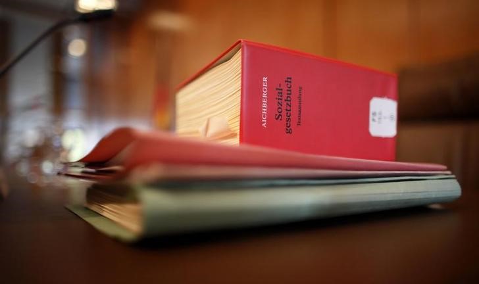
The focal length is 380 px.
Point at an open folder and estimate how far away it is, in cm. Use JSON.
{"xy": [236, 184], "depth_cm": 28.2}
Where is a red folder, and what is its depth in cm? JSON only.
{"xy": [218, 154], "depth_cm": 27.6}
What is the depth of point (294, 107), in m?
0.413
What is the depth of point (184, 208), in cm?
25.8
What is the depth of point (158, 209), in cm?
25.1
